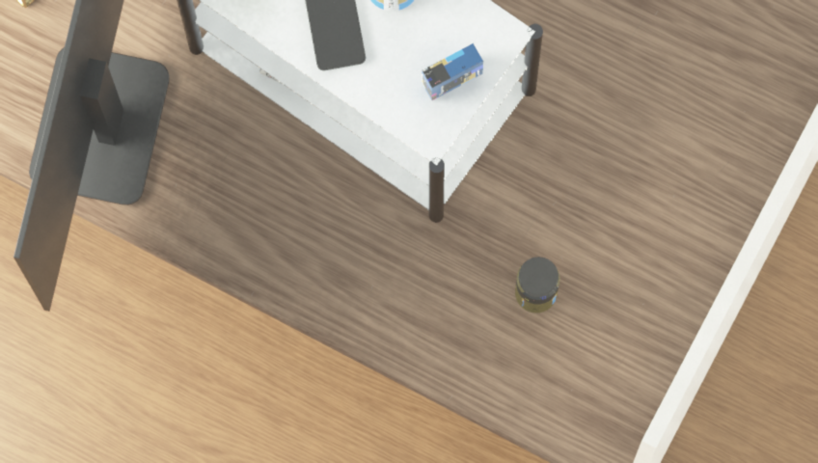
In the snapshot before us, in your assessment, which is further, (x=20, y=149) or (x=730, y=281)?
(x=20, y=149)

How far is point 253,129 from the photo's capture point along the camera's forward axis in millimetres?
4981

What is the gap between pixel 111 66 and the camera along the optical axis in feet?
16.380

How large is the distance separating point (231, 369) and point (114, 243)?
298 millimetres

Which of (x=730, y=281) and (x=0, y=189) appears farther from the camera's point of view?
(x=0, y=189)

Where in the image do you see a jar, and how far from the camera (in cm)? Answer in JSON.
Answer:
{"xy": [537, 285], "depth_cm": 480.2}

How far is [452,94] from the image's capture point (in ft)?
15.305

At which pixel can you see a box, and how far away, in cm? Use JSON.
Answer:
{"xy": [452, 71], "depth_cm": 460.0}

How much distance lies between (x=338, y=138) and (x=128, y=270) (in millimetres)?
928

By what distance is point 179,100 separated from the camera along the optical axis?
4991 mm

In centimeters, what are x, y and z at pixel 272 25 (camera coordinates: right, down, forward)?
(-18.8, -28.4, 468.7)

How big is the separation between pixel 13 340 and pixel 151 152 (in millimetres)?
908

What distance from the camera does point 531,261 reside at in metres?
4.809

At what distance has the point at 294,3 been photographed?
469.4 centimetres

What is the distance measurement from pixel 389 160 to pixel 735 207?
0.509 meters

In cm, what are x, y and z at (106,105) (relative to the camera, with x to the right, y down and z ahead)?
(-42.6, -17.7, 479.9)

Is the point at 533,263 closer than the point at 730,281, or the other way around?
the point at 730,281

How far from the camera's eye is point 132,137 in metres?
4.969

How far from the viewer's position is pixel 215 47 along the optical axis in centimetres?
500.2
